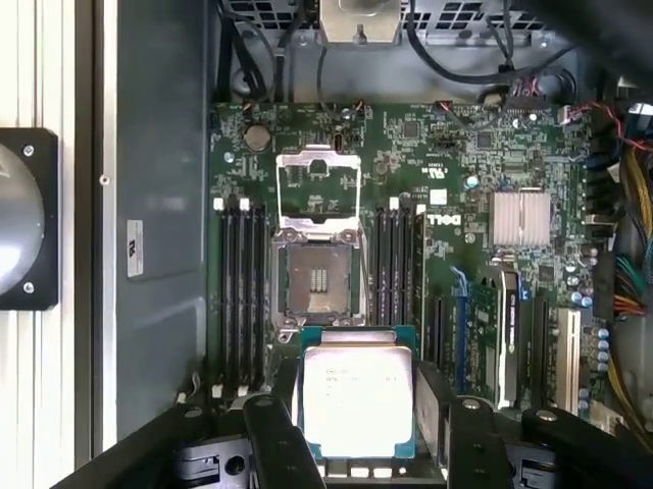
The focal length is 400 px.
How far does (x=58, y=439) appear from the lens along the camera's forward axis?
1.172 ft

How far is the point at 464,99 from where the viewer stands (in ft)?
1.080

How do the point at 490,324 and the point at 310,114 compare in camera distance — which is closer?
the point at 490,324

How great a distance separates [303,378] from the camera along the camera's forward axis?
14.8cm

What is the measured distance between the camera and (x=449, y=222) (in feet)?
1.053

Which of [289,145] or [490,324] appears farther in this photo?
[289,145]

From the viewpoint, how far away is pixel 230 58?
0.338 m

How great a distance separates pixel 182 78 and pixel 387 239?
0.187 meters

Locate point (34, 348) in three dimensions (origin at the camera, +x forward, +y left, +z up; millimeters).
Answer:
(355, 261, -89)

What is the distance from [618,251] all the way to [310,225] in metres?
0.236

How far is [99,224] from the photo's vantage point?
0.581ft

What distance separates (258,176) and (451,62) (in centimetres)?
18.6

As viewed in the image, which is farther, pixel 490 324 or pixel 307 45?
pixel 307 45

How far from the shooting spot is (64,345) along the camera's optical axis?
355 mm

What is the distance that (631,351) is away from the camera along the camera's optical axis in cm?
29.6

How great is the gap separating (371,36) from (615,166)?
0.656 ft

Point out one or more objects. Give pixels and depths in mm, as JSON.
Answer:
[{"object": "cpu", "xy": [357, 391], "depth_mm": 149}, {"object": "socket", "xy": [318, 280], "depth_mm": 322}, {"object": "silver heatsink", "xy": [520, 218], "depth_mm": 312}]

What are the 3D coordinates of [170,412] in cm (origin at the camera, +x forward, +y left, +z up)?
(10.4, 4.1, -4.3)
